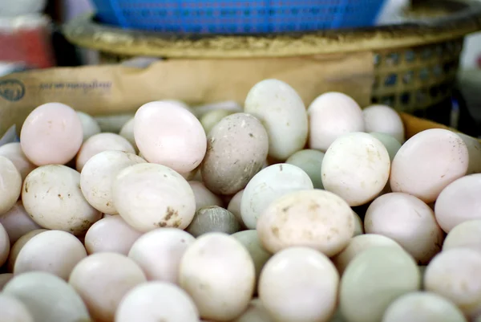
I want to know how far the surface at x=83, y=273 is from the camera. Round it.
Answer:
Approximately 45 cm.
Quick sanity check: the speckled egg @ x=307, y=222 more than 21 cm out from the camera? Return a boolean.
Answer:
True
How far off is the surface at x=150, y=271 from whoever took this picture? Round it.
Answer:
Approximately 47 cm.
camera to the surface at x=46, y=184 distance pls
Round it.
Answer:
Approximately 55 cm.
